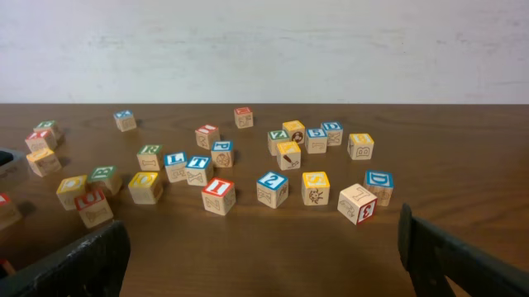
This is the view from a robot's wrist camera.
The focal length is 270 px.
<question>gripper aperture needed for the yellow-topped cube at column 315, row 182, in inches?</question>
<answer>1.3 inches</answer>
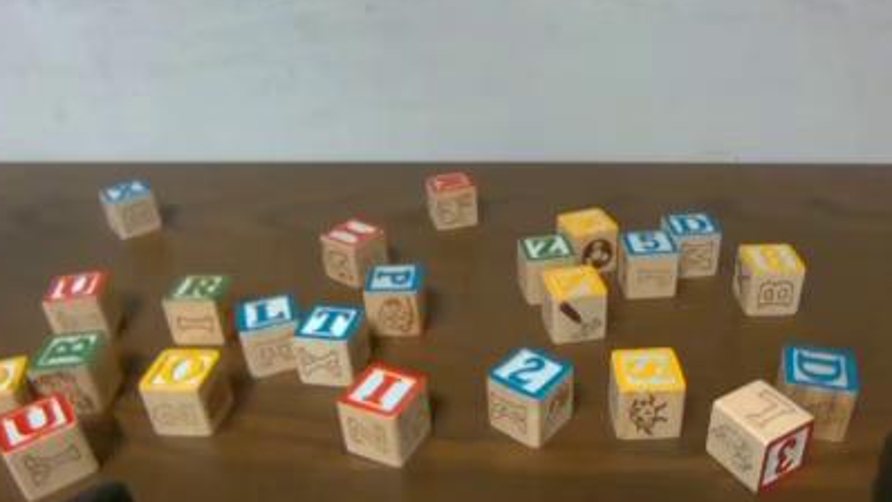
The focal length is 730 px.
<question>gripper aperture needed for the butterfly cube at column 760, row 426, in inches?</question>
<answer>1.7 inches</answer>
